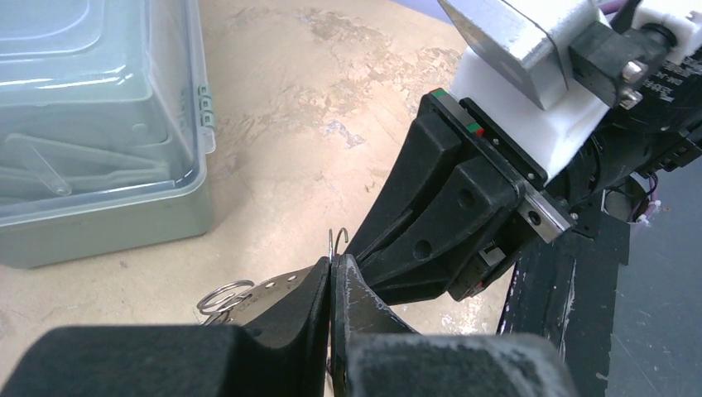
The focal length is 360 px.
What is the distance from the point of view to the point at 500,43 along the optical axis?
9.9cm

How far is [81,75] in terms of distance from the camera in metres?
0.204

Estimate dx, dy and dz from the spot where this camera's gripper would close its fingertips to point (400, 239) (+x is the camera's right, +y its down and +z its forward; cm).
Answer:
(2.8, -0.7, 1.3)

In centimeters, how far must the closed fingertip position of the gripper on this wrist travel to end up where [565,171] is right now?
11.1

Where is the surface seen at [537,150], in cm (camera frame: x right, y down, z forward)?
(6.8, -1.9, 13.2)

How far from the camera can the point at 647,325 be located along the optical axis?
1.271ft

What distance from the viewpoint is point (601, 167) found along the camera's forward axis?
17.2 centimetres

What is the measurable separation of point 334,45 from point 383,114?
6.60 inches

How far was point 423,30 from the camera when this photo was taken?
2.095 ft

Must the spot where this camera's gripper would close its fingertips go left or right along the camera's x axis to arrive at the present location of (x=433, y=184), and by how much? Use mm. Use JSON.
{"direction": "right", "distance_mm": 40}

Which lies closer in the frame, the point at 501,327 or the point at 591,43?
the point at 591,43

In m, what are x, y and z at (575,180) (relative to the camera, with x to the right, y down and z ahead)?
(0.103, -0.010, 0.166)

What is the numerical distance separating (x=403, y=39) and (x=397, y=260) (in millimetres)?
552

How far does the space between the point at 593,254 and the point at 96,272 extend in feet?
1.807

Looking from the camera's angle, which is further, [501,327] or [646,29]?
[501,327]

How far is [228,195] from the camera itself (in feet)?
1.356

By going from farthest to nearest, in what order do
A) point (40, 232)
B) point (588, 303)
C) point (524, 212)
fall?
point (588, 303), point (40, 232), point (524, 212)

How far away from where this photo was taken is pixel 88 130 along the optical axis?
0.230m

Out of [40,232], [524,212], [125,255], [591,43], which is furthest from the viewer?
[125,255]

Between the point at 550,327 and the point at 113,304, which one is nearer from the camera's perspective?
the point at 113,304

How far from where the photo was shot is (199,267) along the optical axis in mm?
366

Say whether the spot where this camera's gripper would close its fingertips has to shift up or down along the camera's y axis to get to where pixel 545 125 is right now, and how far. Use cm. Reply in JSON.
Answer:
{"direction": "up", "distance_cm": 5.1}

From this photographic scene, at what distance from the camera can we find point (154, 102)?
235 mm

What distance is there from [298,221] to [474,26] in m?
0.327

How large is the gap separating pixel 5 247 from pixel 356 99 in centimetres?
41.6

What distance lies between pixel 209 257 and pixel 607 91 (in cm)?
36.5

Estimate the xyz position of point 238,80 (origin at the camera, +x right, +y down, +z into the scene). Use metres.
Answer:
(-0.172, -0.175, 0.513)
